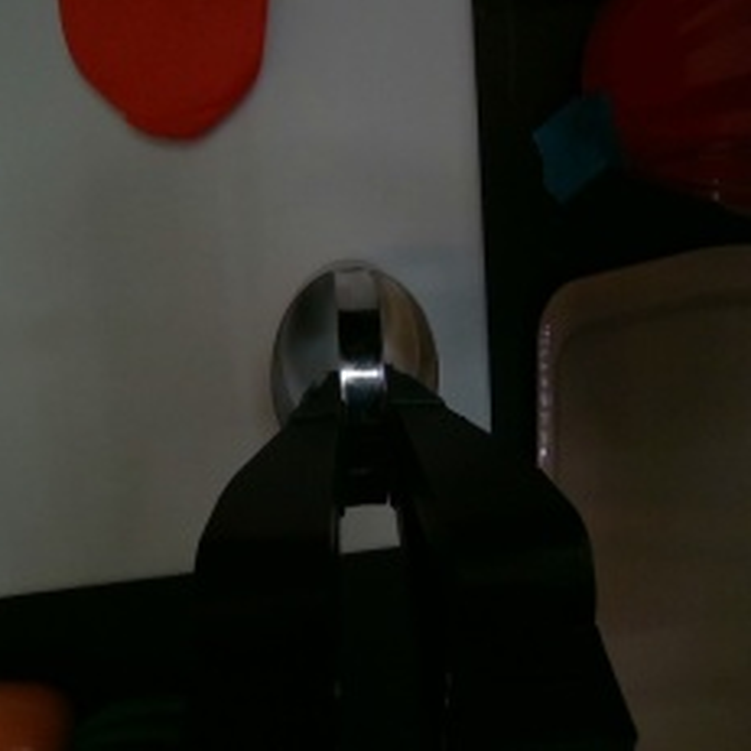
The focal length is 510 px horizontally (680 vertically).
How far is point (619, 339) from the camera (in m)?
0.196
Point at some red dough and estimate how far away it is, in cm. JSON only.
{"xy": [167, 17], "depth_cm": 18.0}
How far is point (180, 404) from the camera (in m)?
0.195
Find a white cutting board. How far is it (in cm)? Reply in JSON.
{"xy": [102, 303], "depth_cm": 19.2}
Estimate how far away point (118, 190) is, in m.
0.189
